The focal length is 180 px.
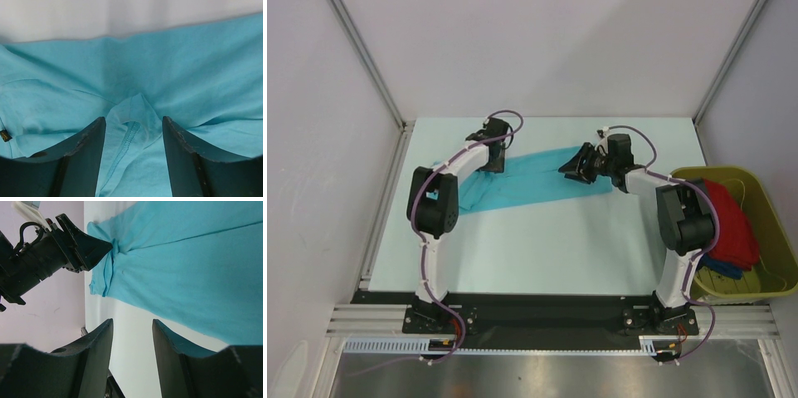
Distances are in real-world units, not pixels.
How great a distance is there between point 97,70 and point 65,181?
0.126 metres

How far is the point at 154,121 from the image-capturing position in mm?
166

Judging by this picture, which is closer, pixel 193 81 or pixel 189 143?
pixel 189 143

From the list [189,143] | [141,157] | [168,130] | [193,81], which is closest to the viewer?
[189,143]

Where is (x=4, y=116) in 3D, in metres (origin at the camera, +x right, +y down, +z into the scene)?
(-0.159, 0.022, 0.221)

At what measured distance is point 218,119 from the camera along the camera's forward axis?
16.0 centimetres

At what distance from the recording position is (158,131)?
0.545 ft

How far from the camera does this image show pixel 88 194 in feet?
0.305

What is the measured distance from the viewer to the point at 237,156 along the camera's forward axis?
6.6cm

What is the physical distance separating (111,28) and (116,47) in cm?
2.1

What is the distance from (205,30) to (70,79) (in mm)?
137

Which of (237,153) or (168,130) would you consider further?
(237,153)

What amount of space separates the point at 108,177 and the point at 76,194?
13.8cm

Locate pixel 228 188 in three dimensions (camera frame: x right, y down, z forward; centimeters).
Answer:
(2.8, 2.6, 4.9)

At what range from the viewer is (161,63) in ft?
0.524

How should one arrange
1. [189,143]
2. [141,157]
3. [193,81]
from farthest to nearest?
[141,157] → [193,81] → [189,143]

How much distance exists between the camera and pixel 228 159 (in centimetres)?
5.9

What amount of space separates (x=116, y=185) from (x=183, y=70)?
0.508 feet

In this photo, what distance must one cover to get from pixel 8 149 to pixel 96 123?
7.46 inches

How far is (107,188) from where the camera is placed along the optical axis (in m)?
0.216

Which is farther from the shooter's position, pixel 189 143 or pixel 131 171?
pixel 131 171

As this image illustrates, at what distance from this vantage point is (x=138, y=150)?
0.175 m

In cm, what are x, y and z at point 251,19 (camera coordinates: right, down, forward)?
(9.5, -6.3, 13.4)
